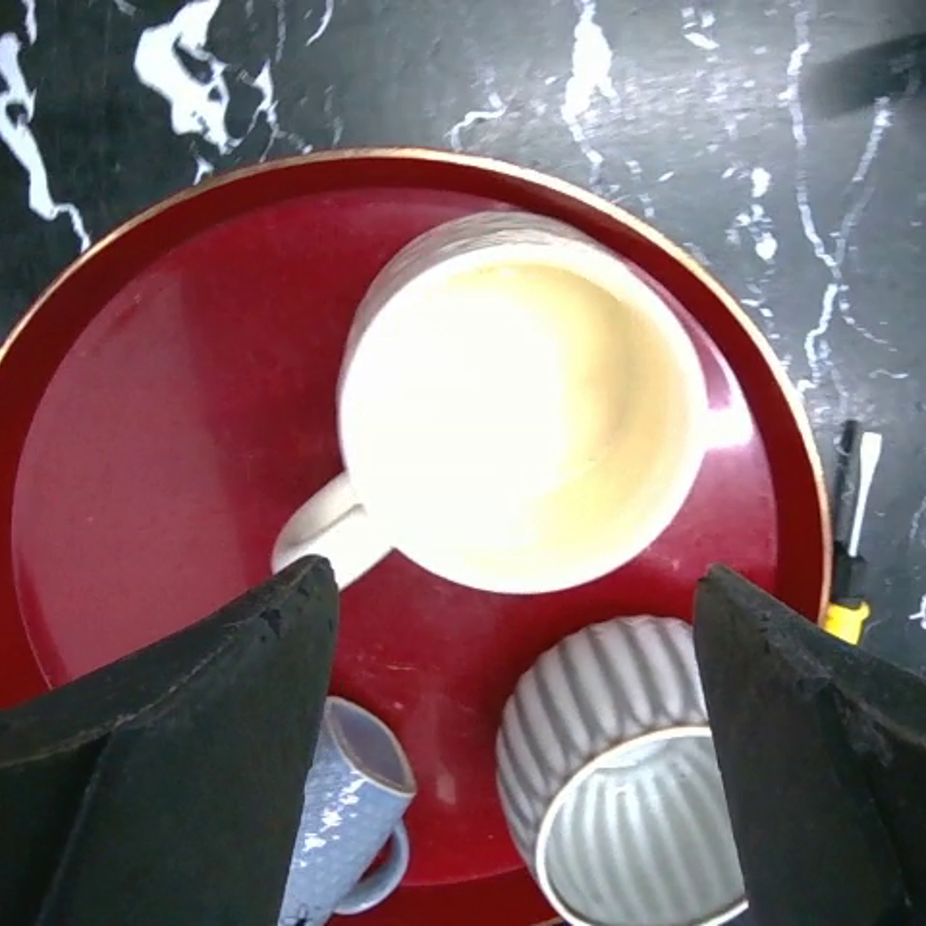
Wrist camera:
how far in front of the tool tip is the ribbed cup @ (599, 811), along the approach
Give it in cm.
1.8
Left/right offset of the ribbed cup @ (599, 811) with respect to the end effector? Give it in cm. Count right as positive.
+2.9
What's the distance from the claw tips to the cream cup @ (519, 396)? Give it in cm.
8.3
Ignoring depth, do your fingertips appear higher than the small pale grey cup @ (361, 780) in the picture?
yes
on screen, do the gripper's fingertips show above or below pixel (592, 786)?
above
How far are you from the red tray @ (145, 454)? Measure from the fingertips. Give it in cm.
19.1
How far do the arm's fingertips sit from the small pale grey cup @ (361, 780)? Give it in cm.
16.3
